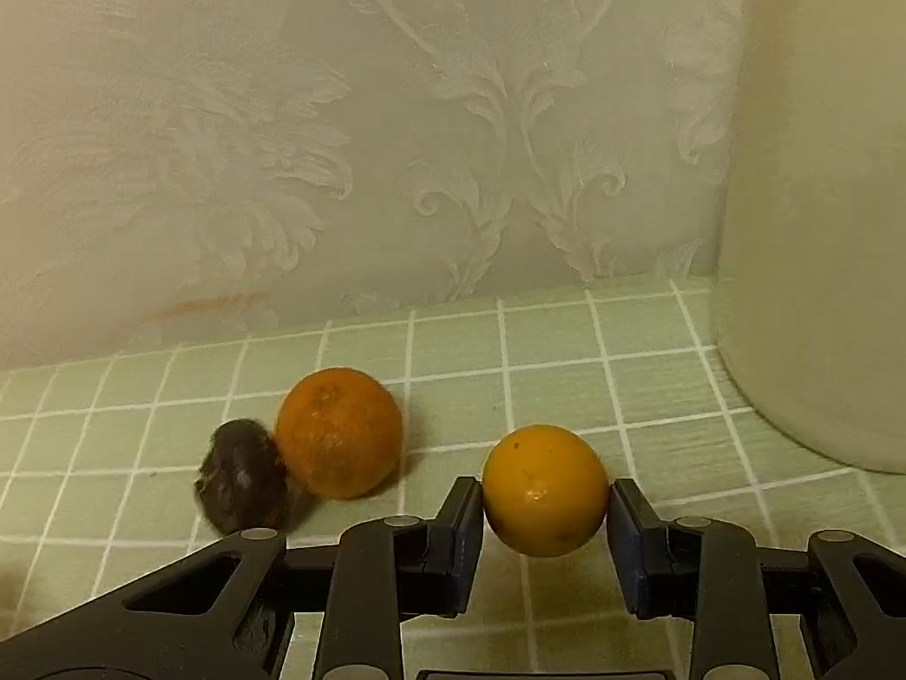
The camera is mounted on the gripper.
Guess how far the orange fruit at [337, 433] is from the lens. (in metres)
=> Depth: 0.187 metres.
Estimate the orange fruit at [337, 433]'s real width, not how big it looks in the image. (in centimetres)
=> Looks like 4.0 centimetres.
